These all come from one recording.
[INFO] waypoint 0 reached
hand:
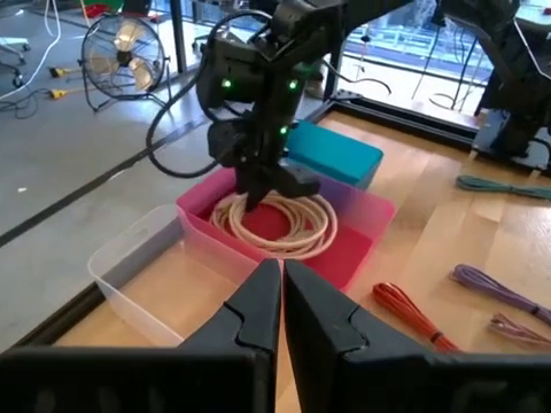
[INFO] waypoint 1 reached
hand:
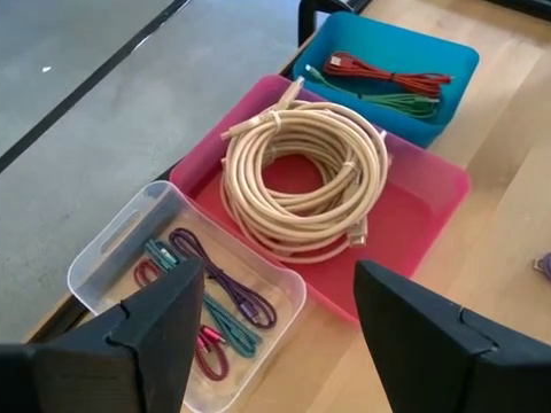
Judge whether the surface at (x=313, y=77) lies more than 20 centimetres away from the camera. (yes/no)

Yes.

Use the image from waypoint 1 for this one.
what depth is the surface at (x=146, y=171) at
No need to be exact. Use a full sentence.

The surface at (x=146, y=171) appears at a camera distance of 147 centimetres.

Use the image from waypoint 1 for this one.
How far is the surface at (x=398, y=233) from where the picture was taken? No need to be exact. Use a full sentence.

The camera is separated from the surface at (x=398, y=233) by 42 centimetres.

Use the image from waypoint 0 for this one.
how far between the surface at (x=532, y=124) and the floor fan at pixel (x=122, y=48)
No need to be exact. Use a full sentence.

The straight-line distance between the surface at (x=532, y=124) and the floor fan at pixel (x=122, y=48) is 253 centimetres.

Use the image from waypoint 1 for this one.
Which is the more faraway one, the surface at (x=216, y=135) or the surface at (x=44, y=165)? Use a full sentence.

Of the surface at (x=216, y=135) and the surface at (x=44, y=165), the more distant from the viewpoint is the surface at (x=44, y=165).

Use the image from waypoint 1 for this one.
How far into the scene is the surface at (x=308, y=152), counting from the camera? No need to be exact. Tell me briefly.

The surface at (x=308, y=152) is at a depth of 43 centimetres.

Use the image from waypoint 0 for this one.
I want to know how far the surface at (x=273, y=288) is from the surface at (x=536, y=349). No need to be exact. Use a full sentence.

From the surface at (x=273, y=288) to the surface at (x=536, y=349) it is 50 centimetres.

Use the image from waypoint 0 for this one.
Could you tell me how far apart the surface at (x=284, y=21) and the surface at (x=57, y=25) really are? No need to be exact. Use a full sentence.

A straight line from the surface at (x=284, y=21) to the surface at (x=57, y=25) would be 460 centimetres long.

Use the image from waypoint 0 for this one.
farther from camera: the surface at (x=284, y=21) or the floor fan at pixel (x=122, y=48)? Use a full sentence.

Of the surface at (x=284, y=21) and the floor fan at pixel (x=122, y=48), the more remote from the camera is the floor fan at pixel (x=122, y=48).

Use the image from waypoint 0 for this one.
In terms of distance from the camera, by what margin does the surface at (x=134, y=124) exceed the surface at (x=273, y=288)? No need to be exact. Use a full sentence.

Relative to the camera, the surface at (x=134, y=124) is deeper than the surface at (x=273, y=288) by 239 centimetres.

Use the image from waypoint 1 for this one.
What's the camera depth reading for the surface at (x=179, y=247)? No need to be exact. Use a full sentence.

The surface at (x=179, y=247) has a depth from the camera of 41 centimetres.

